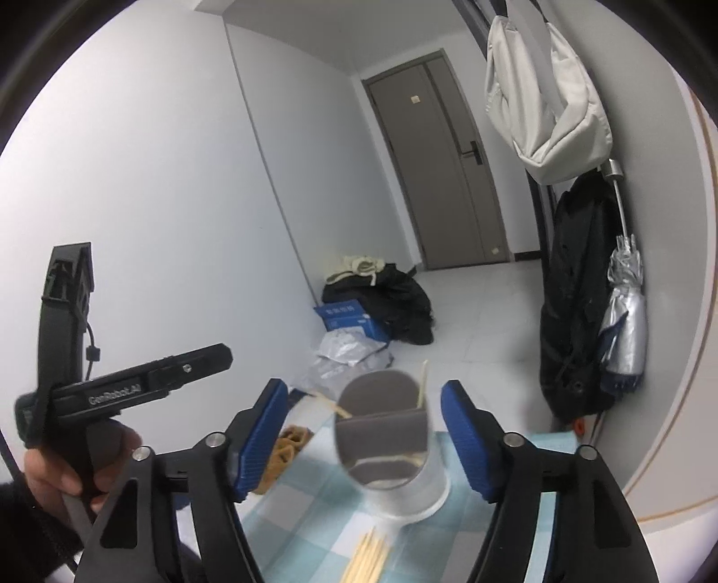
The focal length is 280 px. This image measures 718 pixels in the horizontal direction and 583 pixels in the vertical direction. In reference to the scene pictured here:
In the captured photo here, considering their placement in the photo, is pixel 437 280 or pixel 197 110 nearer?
pixel 197 110

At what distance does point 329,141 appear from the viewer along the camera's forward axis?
5.477ft

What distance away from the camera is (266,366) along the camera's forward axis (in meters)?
1.198

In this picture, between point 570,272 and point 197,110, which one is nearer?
point 570,272

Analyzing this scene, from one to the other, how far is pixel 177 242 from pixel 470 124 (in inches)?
87.34

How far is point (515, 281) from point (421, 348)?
0.953 meters

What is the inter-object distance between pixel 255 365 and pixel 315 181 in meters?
1.124

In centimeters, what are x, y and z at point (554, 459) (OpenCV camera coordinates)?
(6.4, 5.1, 6.8)

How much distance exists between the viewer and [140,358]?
0.724 metres

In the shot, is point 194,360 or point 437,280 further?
point 437,280

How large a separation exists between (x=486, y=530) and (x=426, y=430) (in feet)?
0.523

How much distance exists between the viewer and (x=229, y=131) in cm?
102.0

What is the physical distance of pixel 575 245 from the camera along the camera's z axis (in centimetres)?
30.6

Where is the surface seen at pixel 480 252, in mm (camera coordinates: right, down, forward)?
(1026, -524, 2312)

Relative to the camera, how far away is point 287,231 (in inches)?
53.29

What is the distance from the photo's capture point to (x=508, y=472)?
2.58 inches

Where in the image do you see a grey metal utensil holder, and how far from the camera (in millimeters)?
(387, 441), 285 millimeters

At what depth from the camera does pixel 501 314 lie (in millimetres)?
1462
